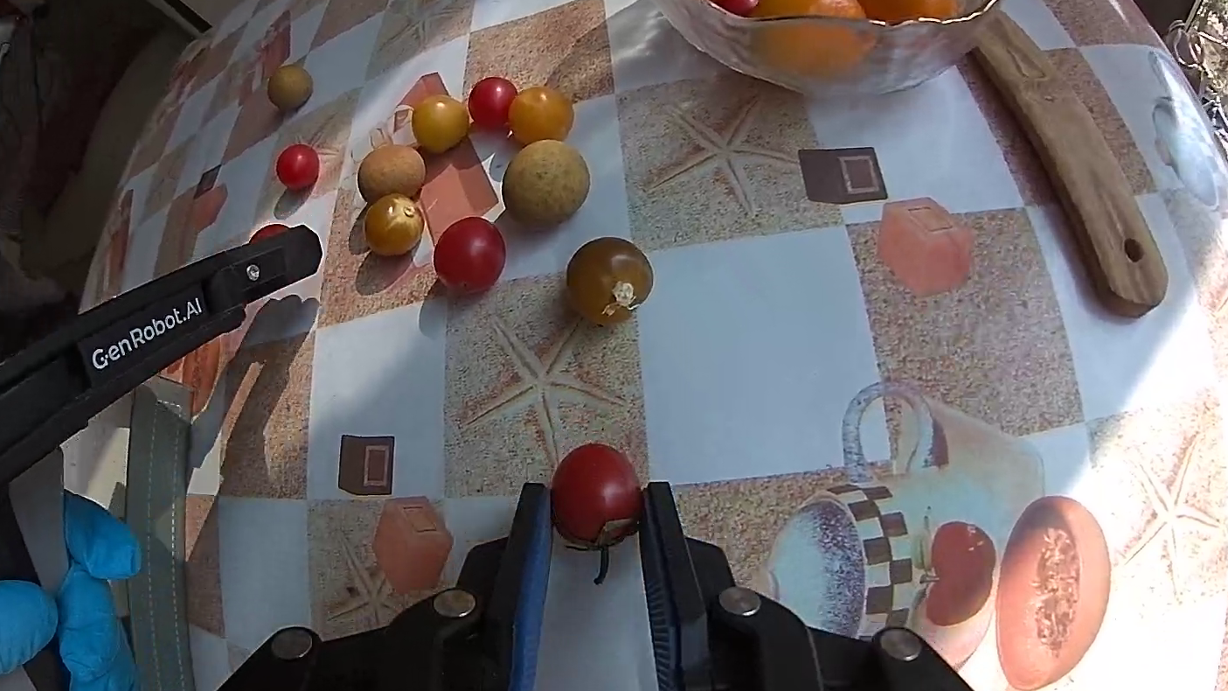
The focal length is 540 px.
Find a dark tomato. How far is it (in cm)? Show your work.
Position in the image: (608, 281)
Edge pixels: (575, 311), (638, 248)
Span in the image = √((638 - 575)² + (311 - 248)²) = 89 px
True span ≈ 2.3 cm
Distance = focal length × true span / span in the image = 540 × 2.3 / 89 = 14.0 cm
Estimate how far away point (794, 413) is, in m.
0.129
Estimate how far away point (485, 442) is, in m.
0.154
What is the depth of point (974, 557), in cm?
10.4
